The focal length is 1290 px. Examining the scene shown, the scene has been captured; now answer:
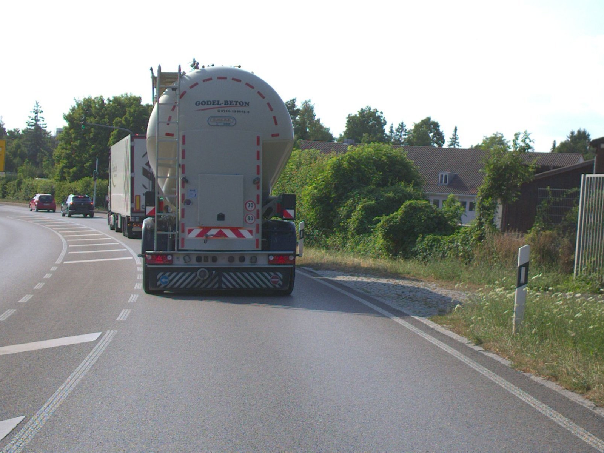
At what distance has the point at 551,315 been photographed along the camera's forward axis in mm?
14403

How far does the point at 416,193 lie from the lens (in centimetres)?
4061

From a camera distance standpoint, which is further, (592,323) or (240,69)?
(240,69)

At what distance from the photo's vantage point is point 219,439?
8402 millimetres

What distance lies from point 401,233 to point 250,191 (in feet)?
50.7

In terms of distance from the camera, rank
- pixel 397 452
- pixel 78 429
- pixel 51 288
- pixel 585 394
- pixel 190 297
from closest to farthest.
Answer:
pixel 397 452 < pixel 78 429 < pixel 585 394 < pixel 190 297 < pixel 51 288

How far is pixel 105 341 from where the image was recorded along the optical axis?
557 inches

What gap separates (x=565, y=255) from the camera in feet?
98.4

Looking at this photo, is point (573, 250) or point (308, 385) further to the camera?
point (573, 250)

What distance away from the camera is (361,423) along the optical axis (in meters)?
9.14

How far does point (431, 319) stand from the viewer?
1753 cm

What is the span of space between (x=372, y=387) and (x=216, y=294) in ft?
34.5

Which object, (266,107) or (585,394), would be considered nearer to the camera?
(585,394)

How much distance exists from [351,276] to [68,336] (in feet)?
43.6

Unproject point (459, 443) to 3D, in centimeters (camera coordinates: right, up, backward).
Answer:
(103, -140, -843)

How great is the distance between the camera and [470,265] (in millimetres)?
28396

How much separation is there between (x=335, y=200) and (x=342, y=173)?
918 mm

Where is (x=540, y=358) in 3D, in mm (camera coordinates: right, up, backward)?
(2295, -1264, -12454)

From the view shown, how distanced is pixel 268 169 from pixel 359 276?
693 centimetres

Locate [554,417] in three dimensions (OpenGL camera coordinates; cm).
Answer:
(186, -140, -953)

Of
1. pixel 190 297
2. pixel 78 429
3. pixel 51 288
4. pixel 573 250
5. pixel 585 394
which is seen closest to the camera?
pixel 78 429

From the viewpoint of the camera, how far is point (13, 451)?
7.86 meters

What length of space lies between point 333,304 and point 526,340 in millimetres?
6287
